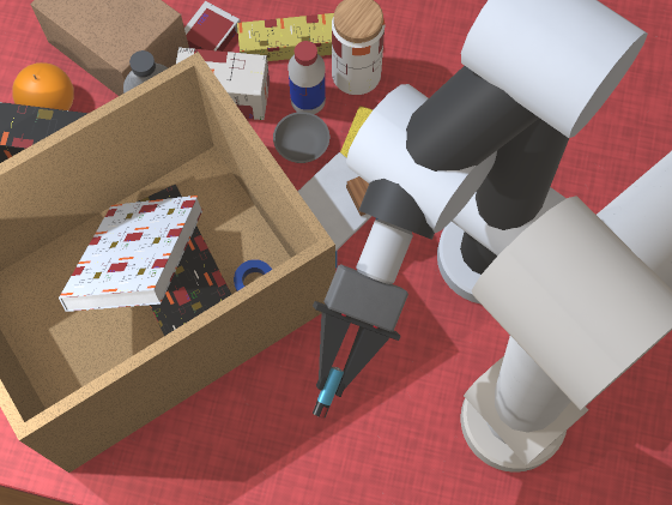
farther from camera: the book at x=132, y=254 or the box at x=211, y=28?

the box

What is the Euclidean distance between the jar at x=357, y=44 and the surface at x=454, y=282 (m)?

0.33m

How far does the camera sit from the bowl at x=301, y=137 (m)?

1.45m

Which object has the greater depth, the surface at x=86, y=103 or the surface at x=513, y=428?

the surface at x=86, y=103

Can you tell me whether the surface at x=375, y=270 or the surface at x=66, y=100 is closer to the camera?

the surface at x=375, y=270

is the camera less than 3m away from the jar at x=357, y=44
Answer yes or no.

yes

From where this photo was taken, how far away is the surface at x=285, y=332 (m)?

1.34m

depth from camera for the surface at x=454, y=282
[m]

1.35m

